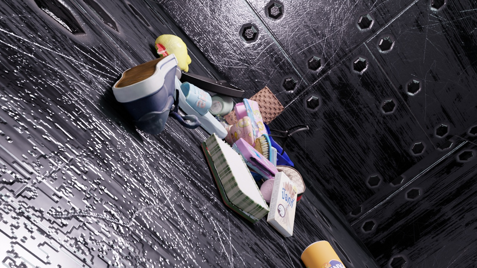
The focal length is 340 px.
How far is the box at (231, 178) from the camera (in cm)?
75.0
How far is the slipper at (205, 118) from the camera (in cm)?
94.1
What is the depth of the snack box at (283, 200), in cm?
88.0
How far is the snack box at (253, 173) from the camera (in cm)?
99.1
